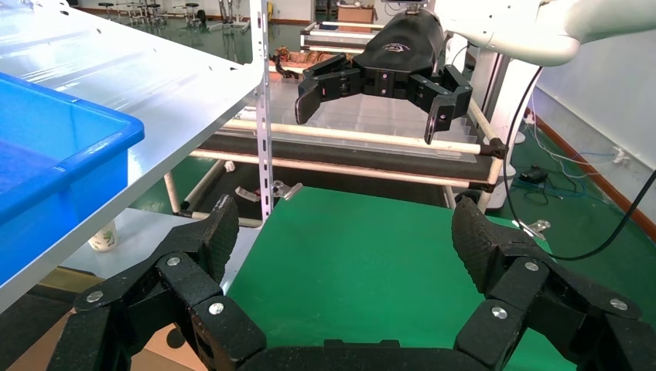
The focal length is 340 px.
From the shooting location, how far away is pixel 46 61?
0.474 metres

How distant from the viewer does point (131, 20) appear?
15.834 feet

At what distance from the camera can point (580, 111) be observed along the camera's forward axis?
9.818 ft

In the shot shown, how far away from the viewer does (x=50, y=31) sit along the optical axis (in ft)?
1.809

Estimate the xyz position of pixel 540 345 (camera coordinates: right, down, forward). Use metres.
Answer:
(0.317, 0.235, 0.499)

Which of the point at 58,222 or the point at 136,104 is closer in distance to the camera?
the point at 58,222

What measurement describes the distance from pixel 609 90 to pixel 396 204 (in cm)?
297.9

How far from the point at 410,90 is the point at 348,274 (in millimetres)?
380

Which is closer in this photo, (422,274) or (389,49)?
(389,49)

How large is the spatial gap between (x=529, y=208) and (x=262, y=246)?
2370mm

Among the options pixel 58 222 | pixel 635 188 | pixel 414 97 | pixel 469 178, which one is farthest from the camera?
pixel 635 188

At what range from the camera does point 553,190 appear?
2634 mm

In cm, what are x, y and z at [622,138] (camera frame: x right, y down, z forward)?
(222.7, -38.6, 252.8)

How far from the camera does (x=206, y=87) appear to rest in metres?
0.529

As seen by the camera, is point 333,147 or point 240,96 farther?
point 333,147

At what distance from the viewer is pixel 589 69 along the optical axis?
9.658 feet

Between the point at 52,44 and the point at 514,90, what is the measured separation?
5.572 feet

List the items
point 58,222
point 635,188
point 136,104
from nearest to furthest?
point 58,222 → point 136,104 → point 635,188

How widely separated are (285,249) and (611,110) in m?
3.173

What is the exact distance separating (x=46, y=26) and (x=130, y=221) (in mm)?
441

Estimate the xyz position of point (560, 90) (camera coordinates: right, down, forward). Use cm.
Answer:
(230.6, -99.1, 331.8)

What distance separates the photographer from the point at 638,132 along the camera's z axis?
2394 millimetres

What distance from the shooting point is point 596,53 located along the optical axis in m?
2.881
